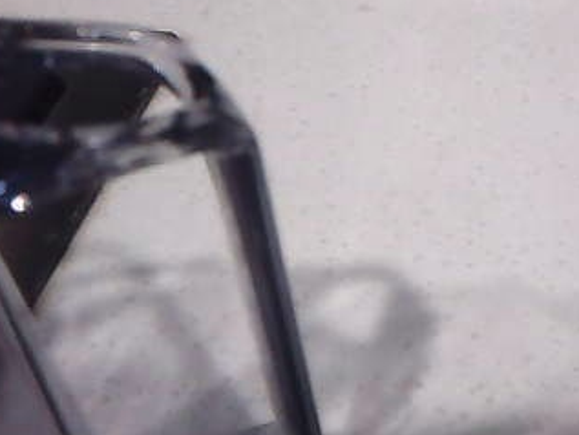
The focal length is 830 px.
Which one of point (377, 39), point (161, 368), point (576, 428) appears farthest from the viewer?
point (377, 39)

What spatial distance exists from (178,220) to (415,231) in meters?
0.060

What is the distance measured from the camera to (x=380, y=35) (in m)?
0.258

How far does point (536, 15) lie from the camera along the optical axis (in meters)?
0.256

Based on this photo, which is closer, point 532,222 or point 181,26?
point 532,222

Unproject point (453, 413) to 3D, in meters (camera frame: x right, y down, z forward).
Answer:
(0.033, 0.039, 0.164)

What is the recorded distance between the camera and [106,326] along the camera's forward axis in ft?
0.631

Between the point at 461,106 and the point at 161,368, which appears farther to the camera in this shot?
the point at 461,106

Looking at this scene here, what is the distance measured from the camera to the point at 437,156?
0.710ft

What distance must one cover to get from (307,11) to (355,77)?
4.0 centimetres

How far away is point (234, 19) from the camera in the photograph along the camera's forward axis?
27.3 centimetres

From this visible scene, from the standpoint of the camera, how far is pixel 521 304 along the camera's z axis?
18.0 cm

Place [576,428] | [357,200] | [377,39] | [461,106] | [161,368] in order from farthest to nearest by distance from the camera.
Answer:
[377,39], [461,106], [357,200], [161,368], [576,428]

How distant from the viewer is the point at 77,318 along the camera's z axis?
195mm

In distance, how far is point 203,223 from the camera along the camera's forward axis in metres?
0.211

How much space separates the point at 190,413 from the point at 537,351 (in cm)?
7.3

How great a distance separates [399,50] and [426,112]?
3.1 centimetres

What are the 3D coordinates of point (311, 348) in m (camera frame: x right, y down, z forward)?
(0.005, 0.028, 0.180)

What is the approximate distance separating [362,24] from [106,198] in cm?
9.9

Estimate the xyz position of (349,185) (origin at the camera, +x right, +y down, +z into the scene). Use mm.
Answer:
(15, -8, 213)

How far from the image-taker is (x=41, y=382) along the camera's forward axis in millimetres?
187

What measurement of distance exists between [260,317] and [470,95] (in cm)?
9.2

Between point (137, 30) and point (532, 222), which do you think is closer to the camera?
point (532, 222)
